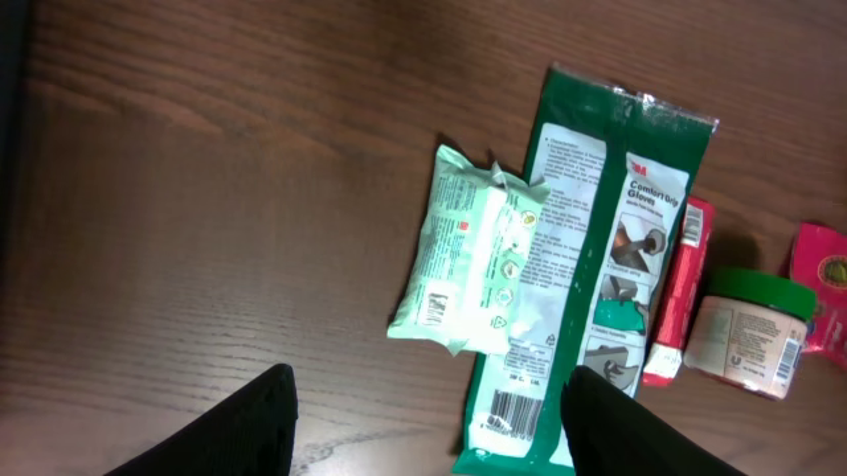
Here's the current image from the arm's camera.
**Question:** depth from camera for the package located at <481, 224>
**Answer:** 27.8 centimetres.

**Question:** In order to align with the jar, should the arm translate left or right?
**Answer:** Right.

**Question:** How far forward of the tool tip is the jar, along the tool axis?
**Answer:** 18.0 centimetres.

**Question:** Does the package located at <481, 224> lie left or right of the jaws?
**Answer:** Right.

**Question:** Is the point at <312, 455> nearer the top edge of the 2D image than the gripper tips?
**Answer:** No.

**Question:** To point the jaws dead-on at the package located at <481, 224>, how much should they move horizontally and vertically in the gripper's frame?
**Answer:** 3.5 centimetres to the right and 4.2 centimetres down.

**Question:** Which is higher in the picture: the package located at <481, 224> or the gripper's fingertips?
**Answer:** The package located at <481, 224>.

